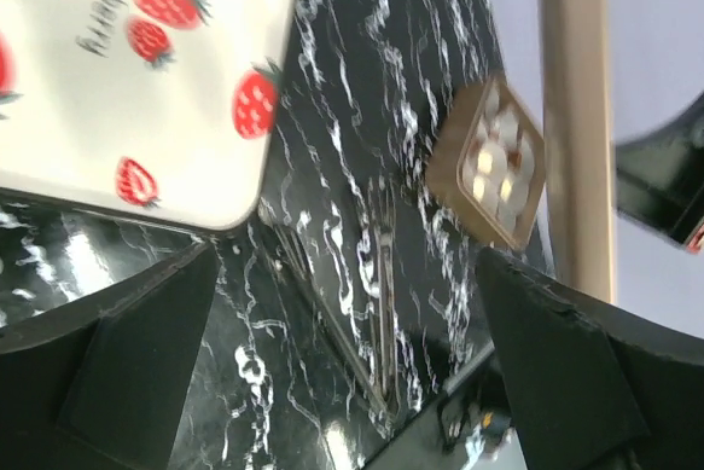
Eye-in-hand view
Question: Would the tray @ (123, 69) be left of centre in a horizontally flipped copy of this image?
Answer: no

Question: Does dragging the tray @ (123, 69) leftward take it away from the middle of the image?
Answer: yes

